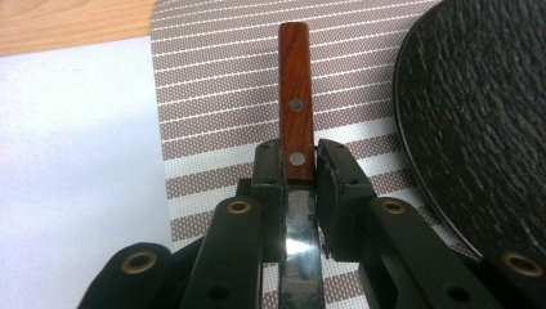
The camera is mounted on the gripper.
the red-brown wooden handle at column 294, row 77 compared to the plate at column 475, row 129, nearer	The red-brown wooden handle
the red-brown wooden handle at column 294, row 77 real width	1.3 centimetres
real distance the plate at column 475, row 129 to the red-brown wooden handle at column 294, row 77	11.7 centimetres
